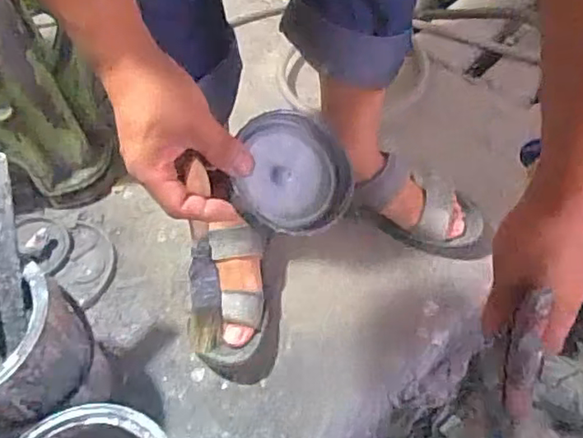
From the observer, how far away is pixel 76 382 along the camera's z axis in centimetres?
62.8

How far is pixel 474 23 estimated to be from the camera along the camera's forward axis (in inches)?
44.07

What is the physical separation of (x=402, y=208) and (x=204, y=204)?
0.421m

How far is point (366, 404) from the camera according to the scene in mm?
714

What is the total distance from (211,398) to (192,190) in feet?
1.213

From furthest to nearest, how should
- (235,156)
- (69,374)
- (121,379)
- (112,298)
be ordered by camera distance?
(112,298)
(121,379)
(69,374)
(235,156)

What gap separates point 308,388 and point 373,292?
15.1 cm

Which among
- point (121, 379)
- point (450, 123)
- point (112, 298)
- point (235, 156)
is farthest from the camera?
point (450, 123)

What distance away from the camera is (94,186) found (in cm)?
90.9

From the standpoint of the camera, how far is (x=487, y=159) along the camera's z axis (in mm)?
934

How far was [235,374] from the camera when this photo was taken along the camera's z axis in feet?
2.389

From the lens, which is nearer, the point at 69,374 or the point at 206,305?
the point at 206,305

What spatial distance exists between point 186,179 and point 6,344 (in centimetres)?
34.1

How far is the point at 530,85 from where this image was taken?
104.6cm

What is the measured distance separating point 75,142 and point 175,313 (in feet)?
0.935

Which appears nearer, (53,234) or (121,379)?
(121,379)

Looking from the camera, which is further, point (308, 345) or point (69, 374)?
point (308, 345)

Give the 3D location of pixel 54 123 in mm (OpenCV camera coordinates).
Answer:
(-325, -132, 804)

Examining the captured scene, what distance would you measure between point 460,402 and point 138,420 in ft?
1.825

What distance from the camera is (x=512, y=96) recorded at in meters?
1.027

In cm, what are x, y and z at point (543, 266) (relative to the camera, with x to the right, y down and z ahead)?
(17.8, 3.3, 42.1)

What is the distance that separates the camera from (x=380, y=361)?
74.1 centimetres

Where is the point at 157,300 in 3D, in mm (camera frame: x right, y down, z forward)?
(-178, 107, 797)
